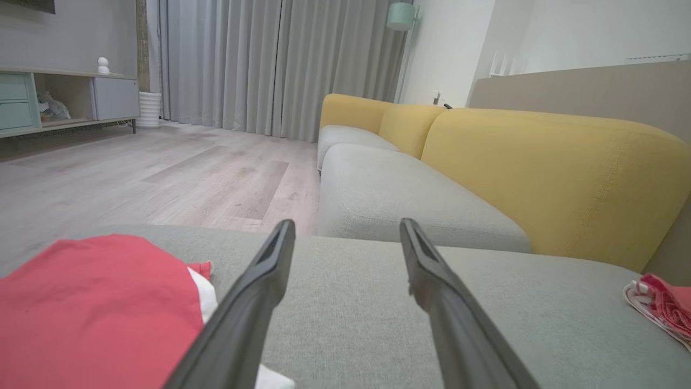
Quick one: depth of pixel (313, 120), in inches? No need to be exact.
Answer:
136 in
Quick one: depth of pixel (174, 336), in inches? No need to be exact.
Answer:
8 in
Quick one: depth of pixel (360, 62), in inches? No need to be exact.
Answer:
129 in
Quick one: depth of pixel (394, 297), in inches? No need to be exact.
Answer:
12 in
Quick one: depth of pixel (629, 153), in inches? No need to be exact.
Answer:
23 in
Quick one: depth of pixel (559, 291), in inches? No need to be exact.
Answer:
15 in
